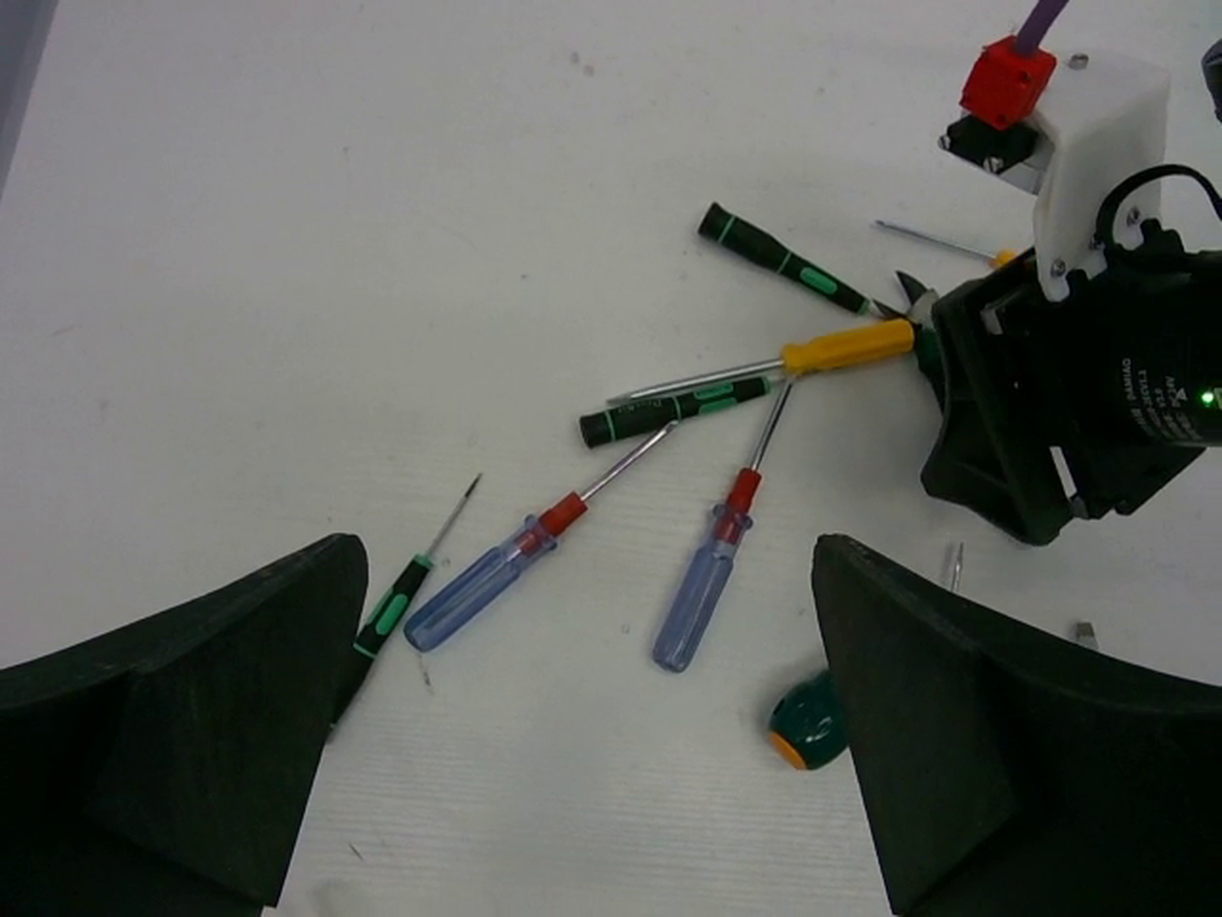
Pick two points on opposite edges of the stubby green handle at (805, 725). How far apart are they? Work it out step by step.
Real size ≈ 3.6 cm
Opposite edges: (795, 687), (818, 769)
Size in the image = √((818 - 795)² + (769 - 687)²) = 85 px
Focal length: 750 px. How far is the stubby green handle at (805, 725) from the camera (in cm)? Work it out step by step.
Distance = focal length · real size / size in the image = 750 · 3.6 / 85 = 31.8 cm
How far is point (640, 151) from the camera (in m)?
0.41
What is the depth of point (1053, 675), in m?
0.08
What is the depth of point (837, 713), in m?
0.33
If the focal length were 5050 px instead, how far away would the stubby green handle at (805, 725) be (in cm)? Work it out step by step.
Distance = focal length · real size / size in the image = 5050 · 3.6 / 85 = 213.9 cm
